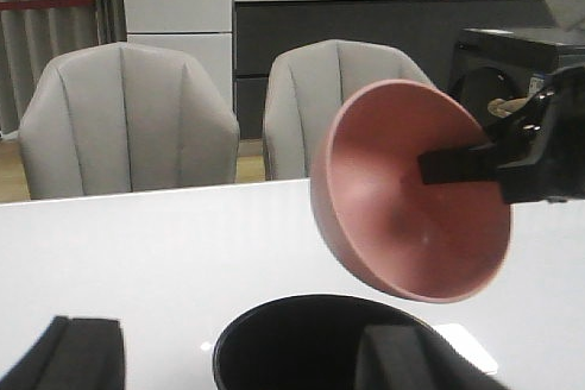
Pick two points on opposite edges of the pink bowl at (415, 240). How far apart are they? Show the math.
Actual span ≈ 13.1 cm
Opposite edges: (370, 85), (442, 301)
Apparent span = √((442 − 370)² + (301 − 85)²) = 228 px
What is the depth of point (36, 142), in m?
1.231
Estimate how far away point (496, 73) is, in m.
2.148
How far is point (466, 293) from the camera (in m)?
0.325
